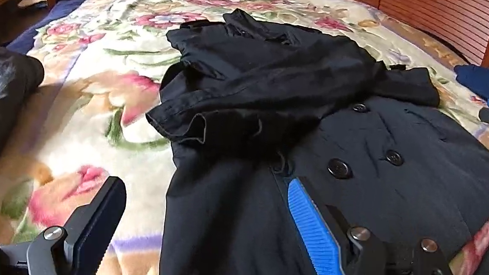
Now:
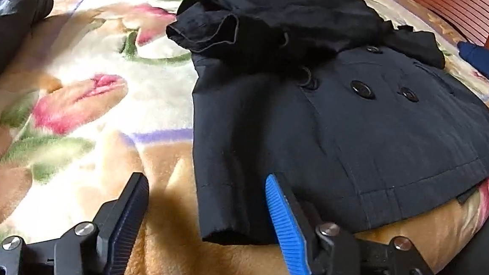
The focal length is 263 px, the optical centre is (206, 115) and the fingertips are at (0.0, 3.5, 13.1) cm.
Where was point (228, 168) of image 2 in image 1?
out of view
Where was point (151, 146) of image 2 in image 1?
[127, 254]
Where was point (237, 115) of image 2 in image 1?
[204, 221]
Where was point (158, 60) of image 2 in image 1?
[141, 145]
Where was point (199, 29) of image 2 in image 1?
[175, 117]
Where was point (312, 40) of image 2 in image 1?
[292, 114]
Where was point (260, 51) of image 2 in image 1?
[234, 140]
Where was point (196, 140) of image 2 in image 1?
[162, 255]
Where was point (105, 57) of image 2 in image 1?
[91, 143]
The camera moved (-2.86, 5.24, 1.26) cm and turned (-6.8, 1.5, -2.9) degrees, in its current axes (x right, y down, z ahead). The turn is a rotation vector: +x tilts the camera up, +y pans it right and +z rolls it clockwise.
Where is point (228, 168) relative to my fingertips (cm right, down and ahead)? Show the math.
Match in image 1: out of view, so can't triangulate
Estimated depth ≈ 11.7 cm
Right of the camera = (x − centre x) × depth ÷ focal length = (228 − 206) × 11.7 ÷ 263 = 1.0 cm
Down from the camera = (y − centre y) × depth ÷ focal length = (168 − 115) × 11.7 ÷ 263 = 2.4 cm
From the fingertips = (right, down, depth) − fingertips = (1.0, 2.4, 11.7) − (0.0, 3.5, 13.1) = (1.0, -1.1, -1.4) cm
Is that point where the fingertips would close? maybe
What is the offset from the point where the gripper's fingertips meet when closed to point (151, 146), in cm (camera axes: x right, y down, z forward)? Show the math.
Match in image 1: (127, 254)
Lens distortion: too large to triangulate
Estimated depth ≈ 14.7 cm
Right of the camera = (x − centre x) × depth ÷ focal length = (151 − 206) × 14.7 ÷ 263 = -3.1 cm
Down from the camera = (y − centre y) × depth ÷ focal length = (146 − 115) × 14.7 ÷ 263 = 1.7 cm
From the fingertips = (right, down, depth) − fingertips = (-3.1, 1.7, 14.7) − (0.0, 3.5, 13.1) = (-3.1, -1.8, 1.6) cm
Is that point where the fingertips would close? no
